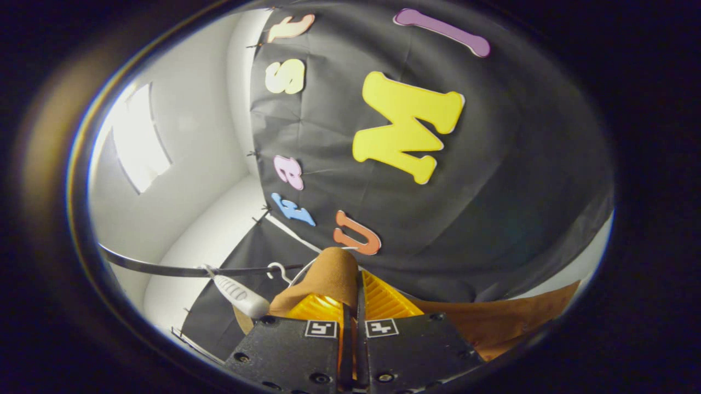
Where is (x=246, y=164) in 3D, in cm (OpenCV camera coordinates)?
(-153.3, -60.2, 215.7)

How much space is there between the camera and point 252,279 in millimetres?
1036

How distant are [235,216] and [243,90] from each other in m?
1.642

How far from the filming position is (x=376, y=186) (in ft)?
2.117

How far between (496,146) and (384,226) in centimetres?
57.6

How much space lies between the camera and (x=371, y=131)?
50.7 centimetres

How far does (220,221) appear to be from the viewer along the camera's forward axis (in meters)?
1.701

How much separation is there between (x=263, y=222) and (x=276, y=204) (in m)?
0.268

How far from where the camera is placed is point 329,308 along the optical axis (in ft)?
0.293

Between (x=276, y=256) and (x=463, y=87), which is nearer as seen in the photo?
(x=463, y=87)

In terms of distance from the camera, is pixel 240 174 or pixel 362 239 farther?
pixel 240 174

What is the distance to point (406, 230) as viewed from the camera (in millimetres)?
702

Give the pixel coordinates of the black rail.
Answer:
(165, 269)

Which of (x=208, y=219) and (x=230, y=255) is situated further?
(x=208, y=219)

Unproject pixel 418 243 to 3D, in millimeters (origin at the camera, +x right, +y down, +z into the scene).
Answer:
(291, 209, 709)

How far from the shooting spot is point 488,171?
388 mm

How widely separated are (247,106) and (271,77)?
1.092m

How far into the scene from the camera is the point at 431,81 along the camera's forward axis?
1.027ft
